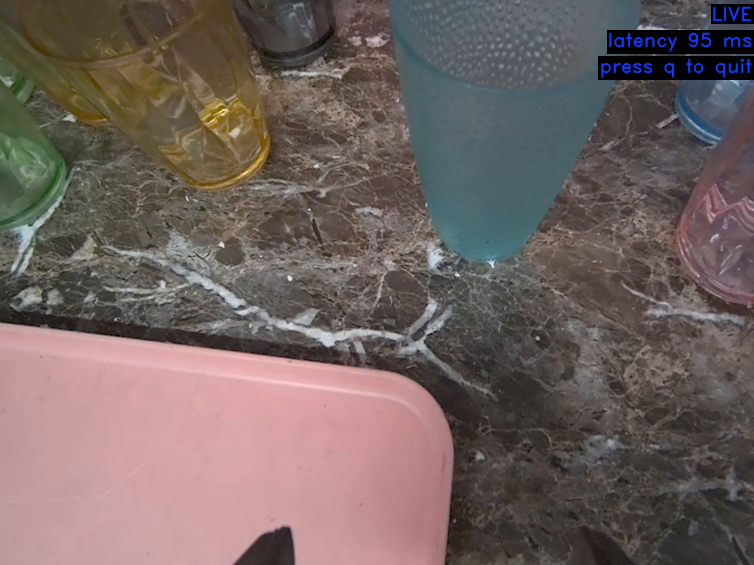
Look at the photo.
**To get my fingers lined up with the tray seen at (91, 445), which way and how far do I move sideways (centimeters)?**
Should be 15.8 cm left.

